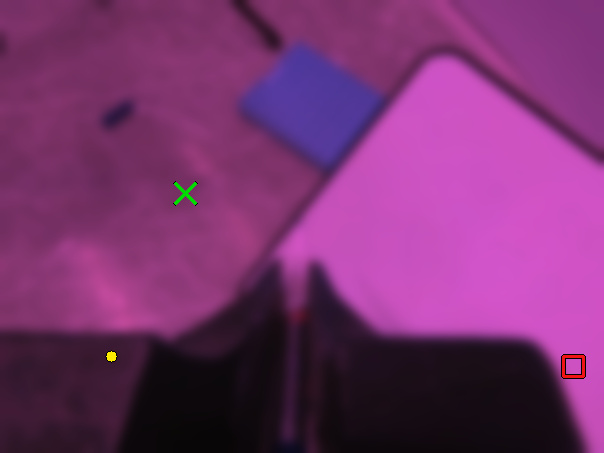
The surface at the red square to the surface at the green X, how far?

401 millimeters

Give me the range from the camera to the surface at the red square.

281 millimeters

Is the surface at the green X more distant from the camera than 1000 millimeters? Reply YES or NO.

NO

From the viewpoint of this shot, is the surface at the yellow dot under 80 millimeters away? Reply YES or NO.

YES

